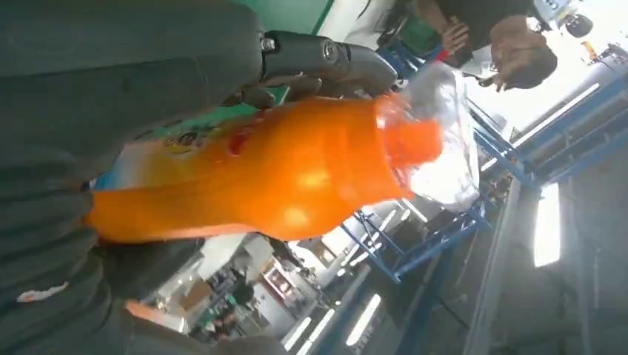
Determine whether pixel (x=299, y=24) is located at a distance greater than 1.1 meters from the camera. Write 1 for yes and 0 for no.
0
